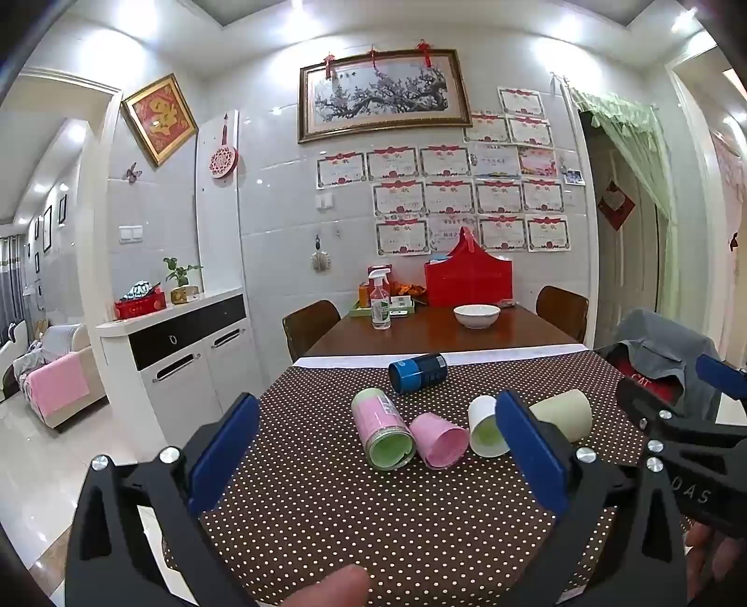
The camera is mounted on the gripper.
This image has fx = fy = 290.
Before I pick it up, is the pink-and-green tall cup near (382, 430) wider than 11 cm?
No.
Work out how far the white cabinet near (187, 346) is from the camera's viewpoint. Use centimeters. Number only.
113.0
